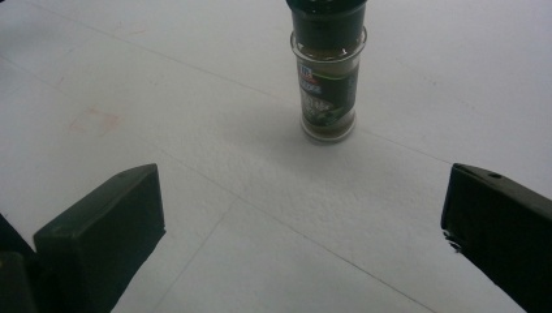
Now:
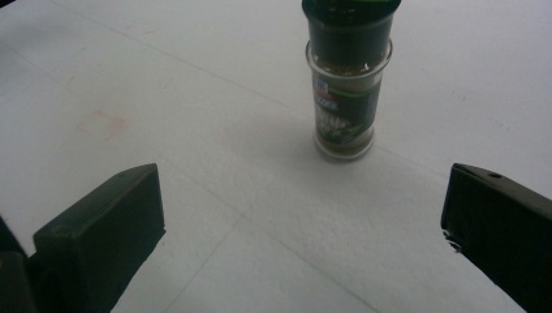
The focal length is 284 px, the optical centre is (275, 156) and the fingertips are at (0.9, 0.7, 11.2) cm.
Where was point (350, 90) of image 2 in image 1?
[332, 74]
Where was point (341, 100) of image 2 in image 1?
[323, 83]
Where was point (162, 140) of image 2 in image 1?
[156, 133]
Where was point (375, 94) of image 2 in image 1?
[354, 78]
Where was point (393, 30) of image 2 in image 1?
[368, 20]
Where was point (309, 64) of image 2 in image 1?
[293, 51]
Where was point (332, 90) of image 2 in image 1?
[316, 74]
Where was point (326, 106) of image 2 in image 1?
[310, 90]
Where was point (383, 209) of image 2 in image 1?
[366, 183]
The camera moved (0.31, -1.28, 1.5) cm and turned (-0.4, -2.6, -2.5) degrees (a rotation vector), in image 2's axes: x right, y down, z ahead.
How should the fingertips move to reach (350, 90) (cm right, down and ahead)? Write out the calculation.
In image 1: (332, 74)
Lens distortion: small
With the camera's turn undone = (332, 74) rotated by (0.4, 2.6, 2.5) degrees = (349, 74)
Parallax in y = 74 - 90 = -16 px
Pixels from centre = 74 - 156 = -82 px
Depth = (focal length × move down - pixels from centre × move ahead) / parallax = (284 × (-1.28) - (-82) × 1.5) / (-16) = (-363.52 - (-123)) / (-16) = -240.52 / (-16) = 15.0 cm
Right of the camera = (x - centre x) × depth / focal length = (350 - 275) × 15.0 / 284 = 4.0 cm
Down from the camera = (y - centre y) × depth / focal length = (90 - 156) × 15.0 / 284 = -3.5 cm
From the fingertips = (right, down, depth) - fingertips = (4.0, -3.5, 15.0) - (0.9, 0.7, 11.2) = (3.1, -4.2, 3.8) cm
Would the fingertips close on that exact spot? no
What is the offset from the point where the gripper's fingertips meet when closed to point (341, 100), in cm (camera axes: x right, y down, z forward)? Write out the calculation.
In image 1: (323, 83)
Lens distortion: small
With the camera's turn undone = (323, 83) rotated by (0.4, 2.6, 2.5) degrees = (340, 83)
Parallax in y = 83 - 100 = -17 px
Pixels from centre = 83 - 156 = -73 px
Depth = (focal length × move down - pixels from centre × move ahead) / parallax = (284 × (-1.28) - (-73) × 1.5) / (-17) = (-363.52 - (-109.5)) / (-17) = -254.02 / (-17) = 14.9 cm
Right of the camera = (x - centre x) × depth / focal length = (341 - 275) × 14.9 / 284 = 3.5 cm
Down from the camera = (y - centre y) × depth / focal length = (100 - 156) × 14.9 / 284 = -2.9 cm
From the fingertips = (right, down, depth) - fingertips = (3.5, -2.9, 14.9) - (0.9, 0.7, 11.2) = (2.6, -3.6, 3.7) cm
Would the fingertips close on that exact spot? no
